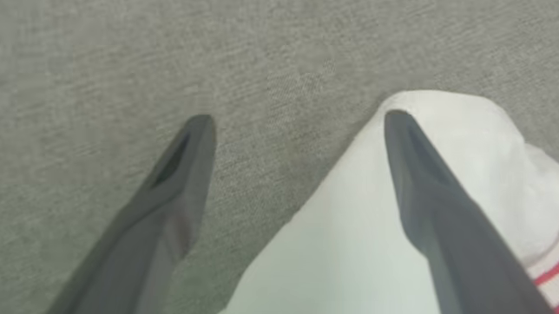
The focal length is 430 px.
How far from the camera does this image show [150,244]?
78 millimetres

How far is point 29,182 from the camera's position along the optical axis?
0.16 m

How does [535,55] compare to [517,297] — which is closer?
[517,297]

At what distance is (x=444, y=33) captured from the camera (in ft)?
0.60

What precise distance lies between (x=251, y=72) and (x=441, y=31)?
8.8cm

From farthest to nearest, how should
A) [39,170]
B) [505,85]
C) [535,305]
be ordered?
[505,85], [39,170], [535,305]

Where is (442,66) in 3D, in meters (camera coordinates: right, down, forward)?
(0.071, -0.039, 0.178)

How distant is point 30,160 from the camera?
15.8 centimetres

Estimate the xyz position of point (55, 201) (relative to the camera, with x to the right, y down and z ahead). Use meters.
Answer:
(-0.076, 0.015, 0.156)

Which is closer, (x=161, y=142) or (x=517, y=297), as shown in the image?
(x=517, y=297)

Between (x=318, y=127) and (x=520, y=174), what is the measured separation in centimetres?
8.1

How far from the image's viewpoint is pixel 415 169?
0.274 feet

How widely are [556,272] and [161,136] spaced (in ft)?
0.50

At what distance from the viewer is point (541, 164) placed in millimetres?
164

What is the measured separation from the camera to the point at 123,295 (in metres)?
0.07

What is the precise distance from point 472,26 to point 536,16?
37 mm

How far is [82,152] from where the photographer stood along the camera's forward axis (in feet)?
0.52
